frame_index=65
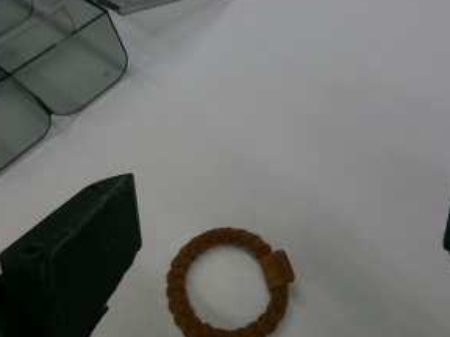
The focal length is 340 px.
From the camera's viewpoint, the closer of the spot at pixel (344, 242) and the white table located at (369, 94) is the spot at pixel (344, 242).
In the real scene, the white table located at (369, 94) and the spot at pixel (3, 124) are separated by 228 mm, point to point.
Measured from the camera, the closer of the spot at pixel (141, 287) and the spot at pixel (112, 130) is the spot at pixel (141, 287).
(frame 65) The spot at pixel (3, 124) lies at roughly 228 mm from the camera.
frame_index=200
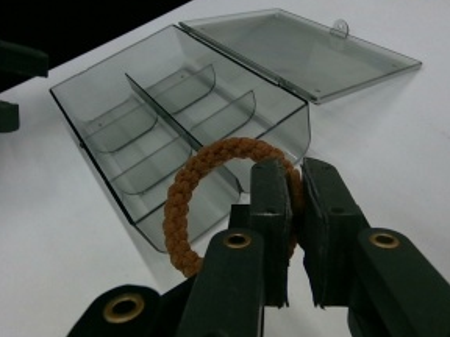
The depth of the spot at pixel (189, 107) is 300 mm.
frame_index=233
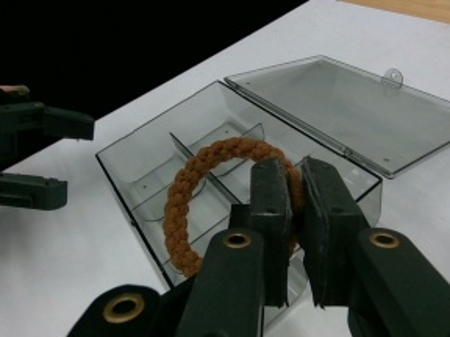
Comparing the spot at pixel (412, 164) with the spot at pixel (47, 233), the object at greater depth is the spot at pixel (47, 233).
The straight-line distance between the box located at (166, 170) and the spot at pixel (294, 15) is 298 mm.
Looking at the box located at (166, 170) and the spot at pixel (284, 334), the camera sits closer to the spot at pixel (284, 334).
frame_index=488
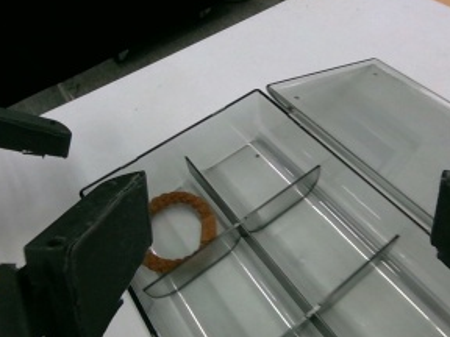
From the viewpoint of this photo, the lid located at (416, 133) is 224 mm away.
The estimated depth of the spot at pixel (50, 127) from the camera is 203 mm.
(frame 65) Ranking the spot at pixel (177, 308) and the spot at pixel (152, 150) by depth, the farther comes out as the spot at pixel (152, 150).
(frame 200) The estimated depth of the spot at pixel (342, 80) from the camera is 246 mm.
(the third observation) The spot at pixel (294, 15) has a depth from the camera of 455 mm.
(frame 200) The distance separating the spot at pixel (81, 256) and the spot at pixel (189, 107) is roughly 145 mm.
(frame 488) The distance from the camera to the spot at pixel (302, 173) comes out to 219 mm.
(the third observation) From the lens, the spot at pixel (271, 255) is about 74 mm away.
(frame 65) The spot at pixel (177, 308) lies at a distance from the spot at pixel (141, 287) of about 22 mm.
